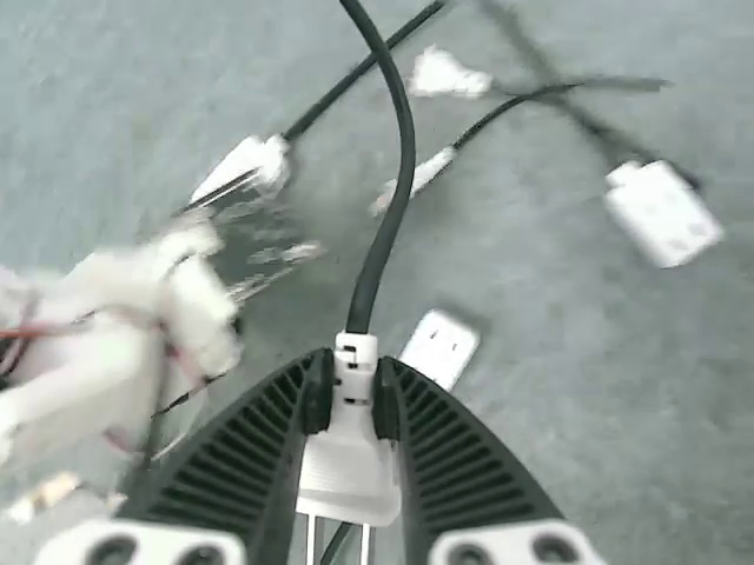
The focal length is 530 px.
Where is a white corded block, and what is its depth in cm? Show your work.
Pixel: (650, 200)
Endpoints: (623, 166), (696, 255)
Apparent size = sqrt((696 - 623)^2 + (255 - 166)^2) = 115 px
Real size: about 6.0 cm
Depth = focal length * real size / apparent size = 530 * 6.0 / 115 = 27.7 cm
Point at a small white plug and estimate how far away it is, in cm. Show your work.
Pixel: (438, 73)
Endpoints: (414, 66), (479, 96)
Apparent size = sqrt((479 - 414)^2 + (96 - 66)^2) = 72 px
Real size: about 4.2 cm
Depth = focal length * real size / apparent size = 530 * 4.2 / 72 = 30.9 cm
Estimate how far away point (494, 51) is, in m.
0.305
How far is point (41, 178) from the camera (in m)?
0.329
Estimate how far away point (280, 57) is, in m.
0.318
